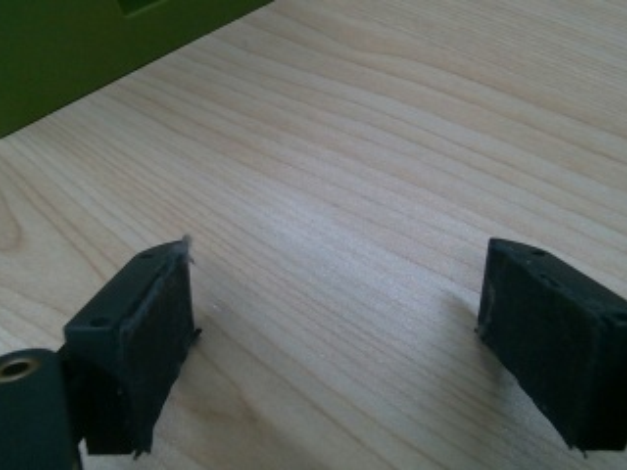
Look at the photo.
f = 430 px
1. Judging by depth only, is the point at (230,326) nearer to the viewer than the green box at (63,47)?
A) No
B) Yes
B) Yes
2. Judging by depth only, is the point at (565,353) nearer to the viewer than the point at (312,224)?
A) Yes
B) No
A) Yes
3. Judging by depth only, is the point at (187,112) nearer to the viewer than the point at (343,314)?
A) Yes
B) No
B) No
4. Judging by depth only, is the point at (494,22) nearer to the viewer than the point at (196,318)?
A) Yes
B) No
B) No
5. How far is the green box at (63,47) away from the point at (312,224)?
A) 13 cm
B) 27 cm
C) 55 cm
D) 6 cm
A) 13 cm
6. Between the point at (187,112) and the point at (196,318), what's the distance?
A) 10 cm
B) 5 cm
A) 10 cm
